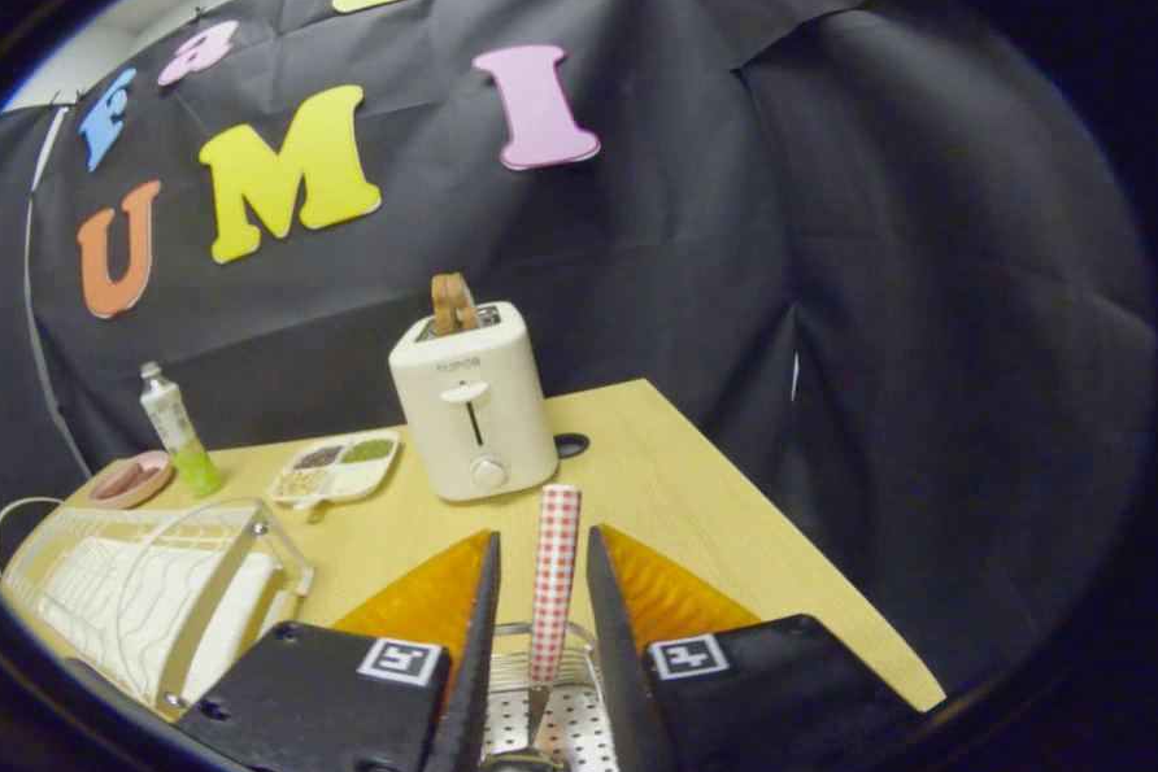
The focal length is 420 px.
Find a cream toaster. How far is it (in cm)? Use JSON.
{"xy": [465, 374], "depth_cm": 31.6}
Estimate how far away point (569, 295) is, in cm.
64.4
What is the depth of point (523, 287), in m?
0.63
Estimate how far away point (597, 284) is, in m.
0.64
